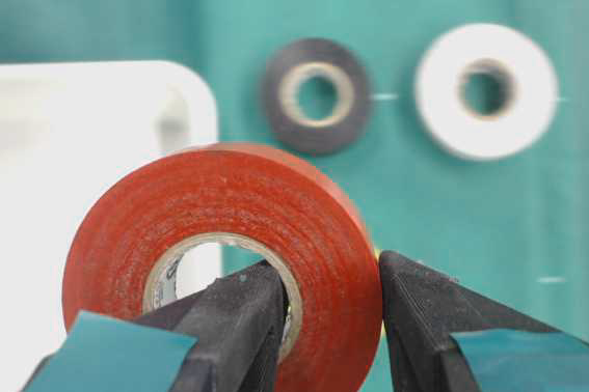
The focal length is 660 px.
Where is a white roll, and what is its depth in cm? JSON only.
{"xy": [492, 49], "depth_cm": 38.5}
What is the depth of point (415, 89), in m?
0.405
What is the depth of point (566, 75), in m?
0.406
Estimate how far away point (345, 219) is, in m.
0.122
